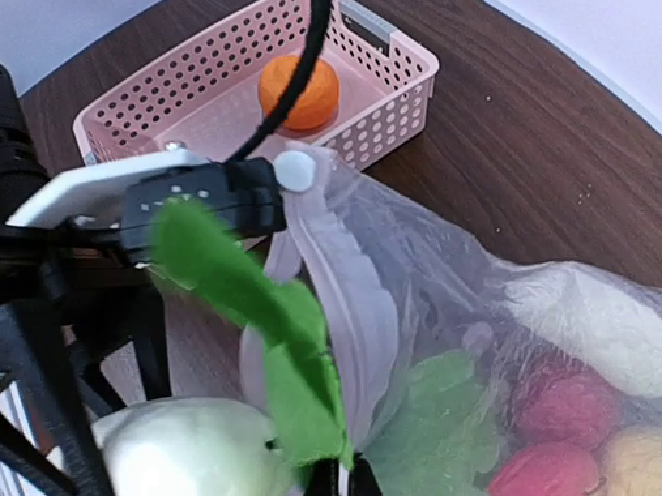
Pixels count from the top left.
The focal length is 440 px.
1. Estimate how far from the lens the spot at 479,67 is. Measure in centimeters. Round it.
I'd say 44 cm.
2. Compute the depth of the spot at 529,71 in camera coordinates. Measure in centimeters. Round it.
I'd estimate 43 cm.
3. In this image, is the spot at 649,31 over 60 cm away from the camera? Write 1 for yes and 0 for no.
0
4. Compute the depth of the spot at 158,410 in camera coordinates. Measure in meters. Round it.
It's 0.13 m away.
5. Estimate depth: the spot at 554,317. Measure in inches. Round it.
Close to 12 in.
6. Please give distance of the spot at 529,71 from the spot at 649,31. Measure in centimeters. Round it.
15 cm or so.
